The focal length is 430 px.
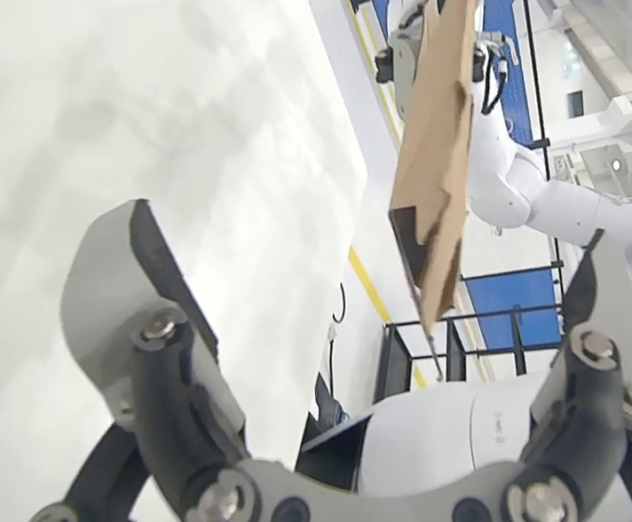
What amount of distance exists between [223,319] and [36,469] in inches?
6.93

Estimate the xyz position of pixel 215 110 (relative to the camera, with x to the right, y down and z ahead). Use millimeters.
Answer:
(-98, -146, 421)

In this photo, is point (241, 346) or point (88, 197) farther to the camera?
point (241, 346)

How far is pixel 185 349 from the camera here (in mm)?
82

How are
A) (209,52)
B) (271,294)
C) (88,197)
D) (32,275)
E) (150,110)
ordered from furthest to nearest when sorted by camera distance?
1. (271,294)
2. (209,52)
3. (150,110)
4. (88,197)
5. (32,275)

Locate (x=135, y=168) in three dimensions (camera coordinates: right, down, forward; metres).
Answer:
(-0.131, -0.068, 0.328)

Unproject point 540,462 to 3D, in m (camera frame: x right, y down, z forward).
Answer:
(0.034, 0.032, 0.063)

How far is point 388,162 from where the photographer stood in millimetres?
3223

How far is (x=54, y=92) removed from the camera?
27.5 cm

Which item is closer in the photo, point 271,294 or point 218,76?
point 218,76

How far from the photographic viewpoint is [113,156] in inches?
12.24

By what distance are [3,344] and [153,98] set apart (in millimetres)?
206

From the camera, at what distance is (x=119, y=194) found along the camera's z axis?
1.026ft

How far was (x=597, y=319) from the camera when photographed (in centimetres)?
8.6

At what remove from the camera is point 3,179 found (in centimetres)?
24.6

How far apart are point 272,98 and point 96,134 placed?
271mm

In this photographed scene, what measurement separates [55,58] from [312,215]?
0.36m

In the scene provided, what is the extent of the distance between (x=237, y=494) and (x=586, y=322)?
7.5 cm

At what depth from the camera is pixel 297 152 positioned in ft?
1.89

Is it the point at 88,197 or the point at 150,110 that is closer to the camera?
the point at 88,197

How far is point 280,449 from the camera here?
452mm

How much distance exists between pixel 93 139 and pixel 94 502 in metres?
0.27

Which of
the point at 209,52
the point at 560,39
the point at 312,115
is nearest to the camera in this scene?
the point at 209,52
